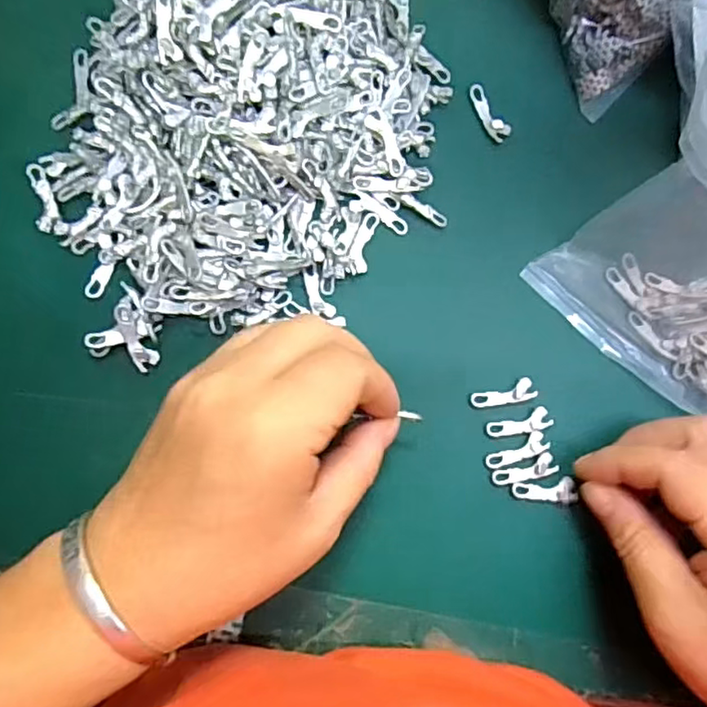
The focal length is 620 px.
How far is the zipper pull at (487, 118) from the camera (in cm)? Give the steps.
Edges: (469, 87), (506, 138)
Physical span ≈ 2.9 cm
Span in the image = √((506 - 469)² + (138 - 87)²) = 63 px
Depth = focal length · physical span / span in the image = 620 · 2.9 / 63 = 28.5 cm
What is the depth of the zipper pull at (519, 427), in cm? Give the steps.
Edges: (486, 434), (548, 414)
Physical span ≈ 2.8 cm
Span in the image = √((548 - 486)² + (434 - 414)²) = 65 px
Depth = focal length · physical span / span in the image = 620 · 2.8 / 65 = 26.7 cm
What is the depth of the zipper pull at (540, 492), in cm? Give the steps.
Edges: (512, 496), (576, 486)
Physical span ≈ 2.8 cm
Span in the image = √((576 - 512)² + (496 - 486)²) = 65 px
Depth = focal length · physical span / span in the image = 620 · 2.8 / 65 = 26.7 cm
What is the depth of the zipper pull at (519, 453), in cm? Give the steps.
Edges: (485, 465), (544, 435)
Physical span ≈ 2.9 cm
Span in the image = √((544 - 485)² + (465 - 435)²) = 66 px
Depth = focal length · physical span / span in the image = 620 · 2.9 / 66 = 27.2 cm
